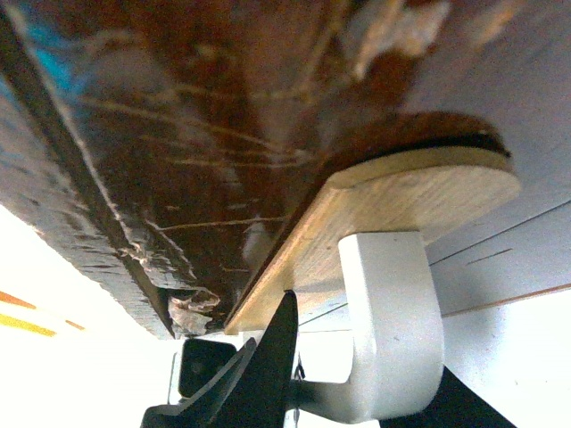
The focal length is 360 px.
Of the two, the spot at pixel (526,44) and the handle post at (393,322), which one is farther back?
A. the handle post at (393,322)
B. the spot at pixel (526,44)
A.
Is it the case that the spot at pixel (487,102) is closer to the camera than the spot at pixel (293,224)?
A. No
B. Yes
B.
Who is nearer to the camera, the spot at pixel (154,210) or the spot at pixel (263,88)?
A. the spot at pixel (154,210)
B. the spot at pixel (263,88)
B.
depth check: the spot at pixel (488,358) vs the spot at pixel (259,399), which is farther
A. the spot at pixel (259,399)
B. the spot at pixel (488,358)
B.
I want to know how far the handle post at (393,322) is from the spot at pixel (263,88).
A. 4.2 cm
B. 1.4 cm
C. 2.0 cm
D. 2.9 cm
A.
